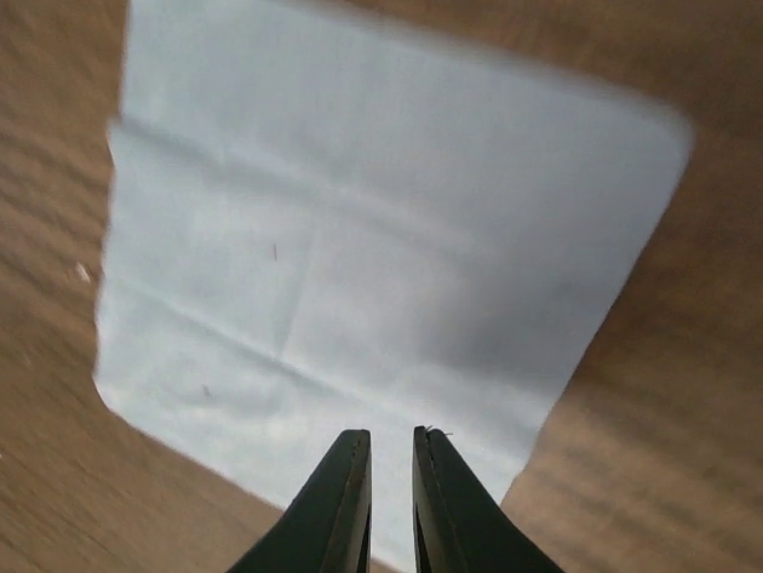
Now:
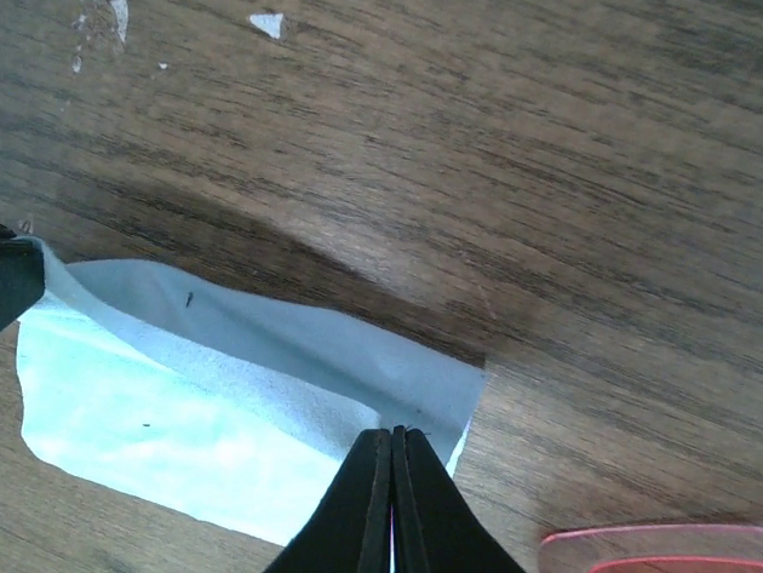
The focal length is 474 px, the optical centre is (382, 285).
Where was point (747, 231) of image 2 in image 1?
out of view
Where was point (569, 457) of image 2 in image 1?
out of view
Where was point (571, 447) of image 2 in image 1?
out of view
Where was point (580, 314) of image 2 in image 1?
[715, 487]
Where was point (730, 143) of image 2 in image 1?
out of view
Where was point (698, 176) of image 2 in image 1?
out of view
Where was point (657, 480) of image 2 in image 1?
out of view
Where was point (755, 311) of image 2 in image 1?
out of view
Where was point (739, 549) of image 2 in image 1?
out of view
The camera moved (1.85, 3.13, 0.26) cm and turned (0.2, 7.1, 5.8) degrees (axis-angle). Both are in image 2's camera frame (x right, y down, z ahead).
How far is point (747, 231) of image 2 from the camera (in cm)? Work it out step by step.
In image 1: out of view, so can't triangulate
Depth ≈ 9.7 cm
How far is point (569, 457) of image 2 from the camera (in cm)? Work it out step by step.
In image 1: out of view, so can't triangulate
Depth ≈ 12.0 cm
